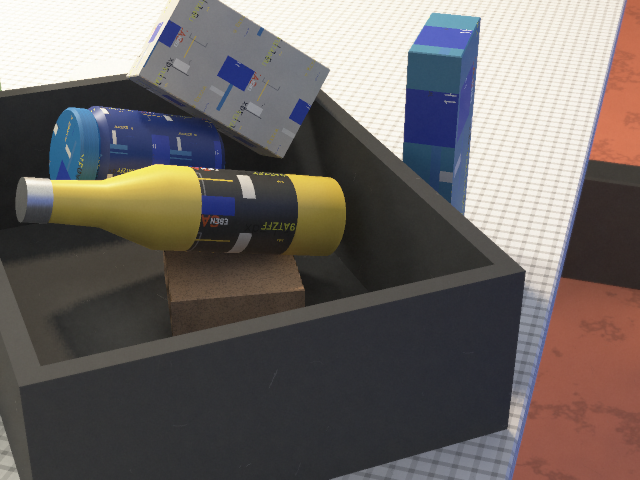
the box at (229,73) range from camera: 85.1 cm.
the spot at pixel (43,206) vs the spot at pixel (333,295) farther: The spot at pixel (333,295).
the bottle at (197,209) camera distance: 78.6 cm.
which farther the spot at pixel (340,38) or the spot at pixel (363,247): The spot at pixel (340,38).
